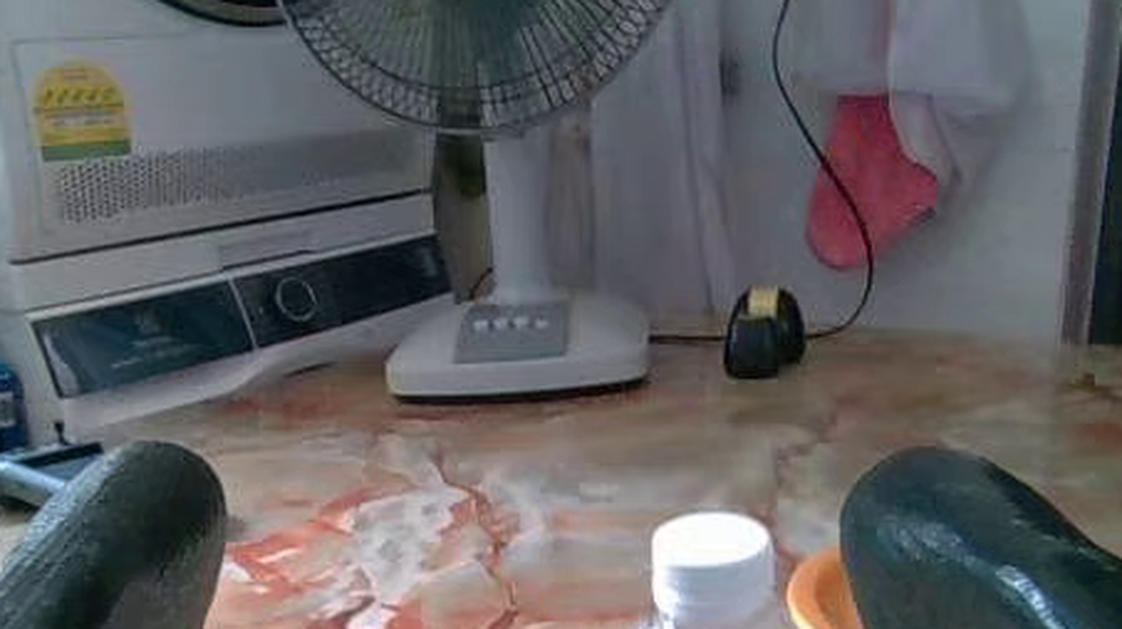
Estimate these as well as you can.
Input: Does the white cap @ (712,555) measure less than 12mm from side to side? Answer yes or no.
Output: no
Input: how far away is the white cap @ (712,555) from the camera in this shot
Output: roughly 0.237m
